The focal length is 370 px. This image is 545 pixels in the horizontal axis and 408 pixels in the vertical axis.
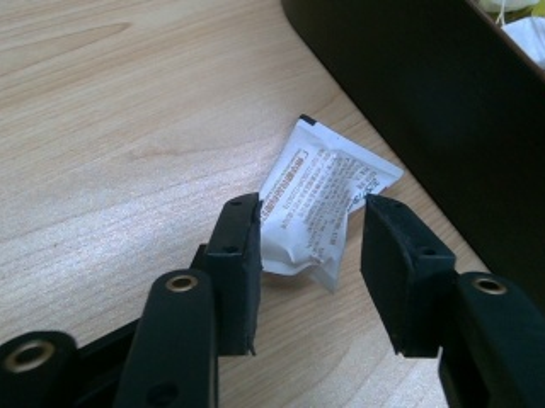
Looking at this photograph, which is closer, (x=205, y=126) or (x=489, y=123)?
(x=489, y=123)

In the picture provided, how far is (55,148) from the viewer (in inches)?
5.04

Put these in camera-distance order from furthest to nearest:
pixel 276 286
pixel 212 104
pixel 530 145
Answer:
pixel 212 104 > pixel 276 286 > pixel 530 145

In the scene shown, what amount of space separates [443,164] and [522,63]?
44mm

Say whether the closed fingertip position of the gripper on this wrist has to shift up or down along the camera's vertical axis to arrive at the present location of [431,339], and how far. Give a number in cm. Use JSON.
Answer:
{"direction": "down", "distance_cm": 2.0}

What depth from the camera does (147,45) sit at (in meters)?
0.15

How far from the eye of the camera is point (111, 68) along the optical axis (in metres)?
0.14

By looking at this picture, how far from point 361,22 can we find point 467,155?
0.06m

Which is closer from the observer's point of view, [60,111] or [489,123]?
[489,123]

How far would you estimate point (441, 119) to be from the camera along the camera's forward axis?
0.398ft

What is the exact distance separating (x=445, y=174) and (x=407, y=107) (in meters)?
0.03

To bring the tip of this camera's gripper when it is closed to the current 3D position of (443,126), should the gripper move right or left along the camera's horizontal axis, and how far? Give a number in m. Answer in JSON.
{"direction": "right", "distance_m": 0.046}

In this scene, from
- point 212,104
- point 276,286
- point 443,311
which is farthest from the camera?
point 212,104

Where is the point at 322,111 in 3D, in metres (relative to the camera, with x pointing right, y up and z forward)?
(0.021, 0.038, 0.151)

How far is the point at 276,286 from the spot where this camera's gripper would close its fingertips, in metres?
0.02

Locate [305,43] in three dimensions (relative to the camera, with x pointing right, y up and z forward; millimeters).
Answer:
(15, 71, 162)

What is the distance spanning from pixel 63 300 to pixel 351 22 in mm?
134

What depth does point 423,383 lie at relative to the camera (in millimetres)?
119

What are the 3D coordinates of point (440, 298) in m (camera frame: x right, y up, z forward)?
(0.032, -0.018, 0.071)

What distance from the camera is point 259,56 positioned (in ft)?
0.51

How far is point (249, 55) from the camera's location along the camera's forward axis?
155 mm

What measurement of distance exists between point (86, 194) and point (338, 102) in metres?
0.10

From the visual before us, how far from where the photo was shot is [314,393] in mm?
113

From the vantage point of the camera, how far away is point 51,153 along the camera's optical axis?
12.7 centimetres

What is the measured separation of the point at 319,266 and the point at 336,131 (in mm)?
63

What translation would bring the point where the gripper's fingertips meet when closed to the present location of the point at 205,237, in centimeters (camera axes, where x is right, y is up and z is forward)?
(-3.3, -0.4, 1.2)

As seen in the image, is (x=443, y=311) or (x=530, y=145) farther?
(x=530, y=145)
